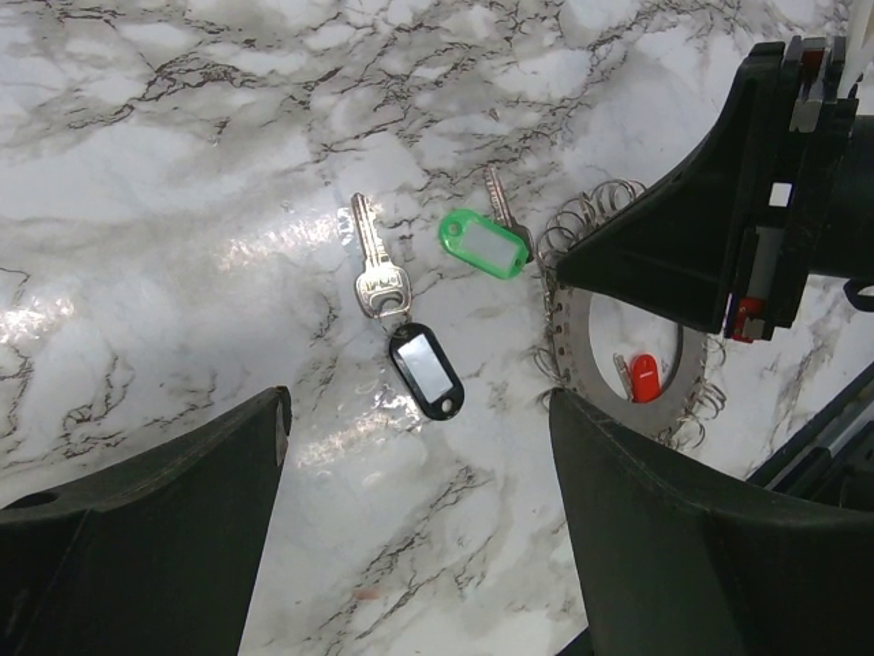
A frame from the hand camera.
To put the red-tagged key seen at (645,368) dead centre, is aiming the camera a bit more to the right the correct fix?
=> Yes.
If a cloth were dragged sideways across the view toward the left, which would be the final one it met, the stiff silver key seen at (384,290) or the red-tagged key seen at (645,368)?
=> The stiff silver key.
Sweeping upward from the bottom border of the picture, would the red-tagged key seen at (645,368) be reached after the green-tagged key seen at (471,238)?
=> No.
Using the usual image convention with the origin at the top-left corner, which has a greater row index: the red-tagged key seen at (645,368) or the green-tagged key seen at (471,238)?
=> The red-tagged key.
